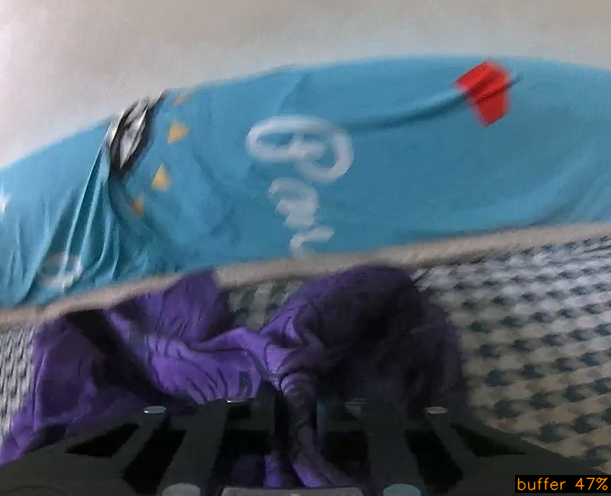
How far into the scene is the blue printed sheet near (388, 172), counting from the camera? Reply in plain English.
Its depth is about 312 mm.
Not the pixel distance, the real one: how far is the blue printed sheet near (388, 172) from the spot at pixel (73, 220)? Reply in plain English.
That's roughly 314 mm.
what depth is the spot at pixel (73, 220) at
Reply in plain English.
Roughly 341 mm from the viewpoint.
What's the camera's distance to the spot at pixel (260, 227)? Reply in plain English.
Somewhere near 331 mm.
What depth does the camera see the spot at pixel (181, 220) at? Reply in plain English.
Around 333 mm.
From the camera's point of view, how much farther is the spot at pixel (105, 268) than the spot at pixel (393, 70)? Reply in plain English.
I'd say 48 mm.
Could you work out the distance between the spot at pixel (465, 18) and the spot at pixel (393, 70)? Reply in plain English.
approx 137 mm
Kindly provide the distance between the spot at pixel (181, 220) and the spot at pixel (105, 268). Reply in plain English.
Around 103 mm, point to point.
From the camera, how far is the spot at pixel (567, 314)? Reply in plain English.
Looks like 224 mm.
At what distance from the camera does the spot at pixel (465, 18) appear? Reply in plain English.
Close to 328 mm.
